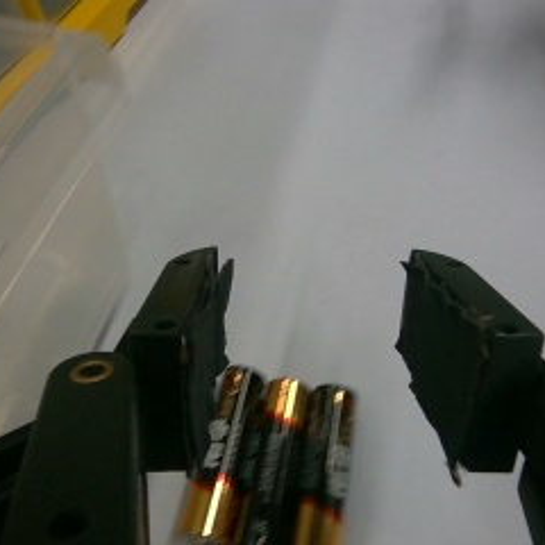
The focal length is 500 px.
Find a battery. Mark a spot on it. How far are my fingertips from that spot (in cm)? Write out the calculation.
Where the fingertips would meet: at (309, 305), depth ≈ 11.4 cm
Battery: at (325, 455), depth ≈ 13.6 cm
Forward = object depth − fingertip depth = 13.6 − 11.4 = 2.2 cm
Right of the fingertips ≈ 0.6 cm
Down from the fingertips ≈ 4.3 cm
Straight-line distance = √(forward² + right² + down²) = √(2.2² + 0.6² + 4.3²) = 4.9 cm
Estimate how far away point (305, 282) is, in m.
0.189
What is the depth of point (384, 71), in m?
0.276
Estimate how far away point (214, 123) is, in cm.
24.8
